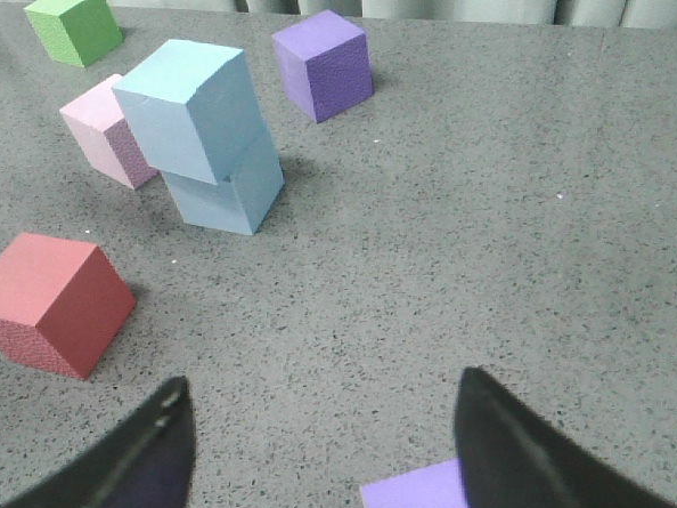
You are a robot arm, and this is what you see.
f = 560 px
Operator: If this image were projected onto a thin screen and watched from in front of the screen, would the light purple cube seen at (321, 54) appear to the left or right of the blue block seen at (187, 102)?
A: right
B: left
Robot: A
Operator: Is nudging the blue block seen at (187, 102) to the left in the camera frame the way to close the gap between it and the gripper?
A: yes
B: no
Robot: B
